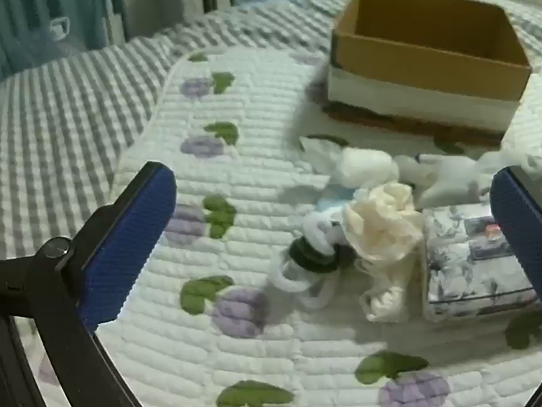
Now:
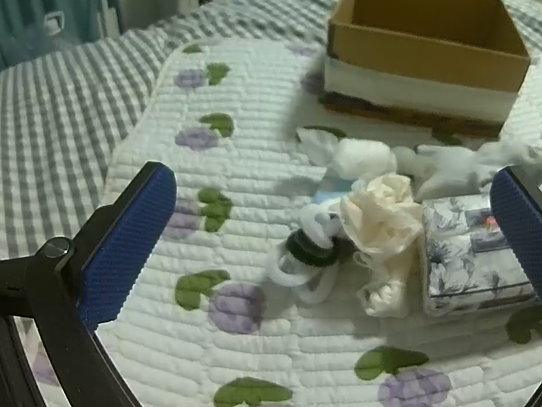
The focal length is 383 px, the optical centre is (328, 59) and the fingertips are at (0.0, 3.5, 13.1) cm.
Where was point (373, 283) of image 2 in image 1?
[374, 289]
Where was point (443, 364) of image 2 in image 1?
[442, 368]
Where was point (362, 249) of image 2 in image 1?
[363, 256]
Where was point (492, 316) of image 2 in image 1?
[491, 322]
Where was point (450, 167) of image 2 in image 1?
[451, 176]
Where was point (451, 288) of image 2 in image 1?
[450, 295]
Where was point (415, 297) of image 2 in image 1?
[415, 303]
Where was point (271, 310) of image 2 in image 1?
[274, 315]
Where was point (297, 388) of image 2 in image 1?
[298, 390]
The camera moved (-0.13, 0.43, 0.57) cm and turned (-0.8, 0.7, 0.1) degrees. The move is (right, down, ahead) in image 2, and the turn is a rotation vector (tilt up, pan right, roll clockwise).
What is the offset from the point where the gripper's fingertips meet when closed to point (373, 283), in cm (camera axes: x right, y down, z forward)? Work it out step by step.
In image 1: (374, 289)
Lens distortion: too large to triangulate
Estimated depth ≈ 24.1 cm
Right of the camera ≈ 3.3 cm
Down from the camera ≈ 16.1 cm
Offset = (right, down, depth) − fingertips = (3.3, 16.1, 24.1) − (0.0, 3.5, 13.1) = (3.3, 12.6, 11.0) cm
Is that point where the fingertips would close? no
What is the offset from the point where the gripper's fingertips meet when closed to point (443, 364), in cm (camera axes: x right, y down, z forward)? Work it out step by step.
In image 1: (442, 368)
Lens distortion: too large to triangulate
Estimated depth ≈ 19.1 cm
Right of the camera ≈ 7.9 cm
Down from the camera ≈ 20.9 cm
Offset = (right, down, depth) − fingertips = (7.9, 20.9, 19.1) − (0.0, 3.5, 13.1) = (7.9, 17.4, 6.0) cm
Is that point where the fingertips would close? no
